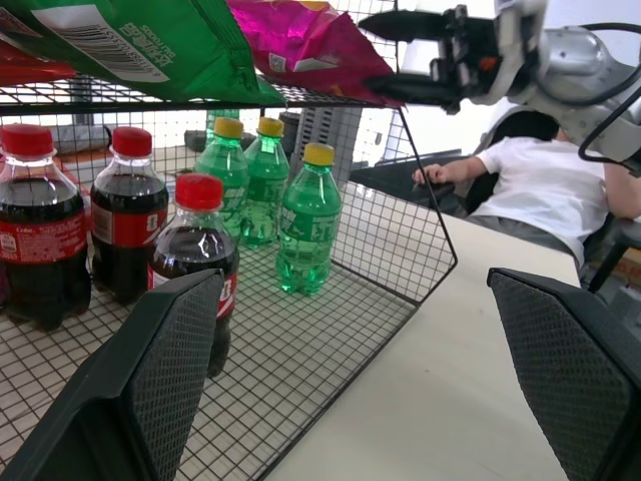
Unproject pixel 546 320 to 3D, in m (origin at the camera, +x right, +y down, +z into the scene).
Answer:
(0.045, 0.015, 0.078)

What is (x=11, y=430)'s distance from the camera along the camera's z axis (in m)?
0.236

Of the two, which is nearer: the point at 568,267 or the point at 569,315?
the point at 569,315

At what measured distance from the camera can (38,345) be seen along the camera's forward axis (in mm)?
296

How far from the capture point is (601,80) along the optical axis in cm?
32.1

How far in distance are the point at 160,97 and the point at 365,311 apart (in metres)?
0.306

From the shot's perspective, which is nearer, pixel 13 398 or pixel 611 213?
pixel 13 398

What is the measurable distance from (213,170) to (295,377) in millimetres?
219

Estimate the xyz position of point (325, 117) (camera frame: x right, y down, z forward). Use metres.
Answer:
(0.008, -0.214, 0.658)

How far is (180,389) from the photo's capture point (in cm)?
7.4

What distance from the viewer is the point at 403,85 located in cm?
31.0

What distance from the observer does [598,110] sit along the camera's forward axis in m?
0.330

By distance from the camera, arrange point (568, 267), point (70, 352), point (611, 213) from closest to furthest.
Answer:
point (70, 352) < point (568, 267) < point (611, 213)

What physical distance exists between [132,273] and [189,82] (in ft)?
0.728

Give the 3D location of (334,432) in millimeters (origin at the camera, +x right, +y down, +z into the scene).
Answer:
(10, 133, 276)

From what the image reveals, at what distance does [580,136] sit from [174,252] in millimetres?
362

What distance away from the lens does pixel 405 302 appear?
0.448 m

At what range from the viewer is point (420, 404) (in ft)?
1.036

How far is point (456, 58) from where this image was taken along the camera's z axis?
1.033ft

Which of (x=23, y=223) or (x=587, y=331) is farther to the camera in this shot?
(x=23, y=223)

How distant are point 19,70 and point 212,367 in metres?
0.233

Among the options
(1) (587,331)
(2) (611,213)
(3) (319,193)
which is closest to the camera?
(1) (587,331)

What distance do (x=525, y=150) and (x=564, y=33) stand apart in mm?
1072
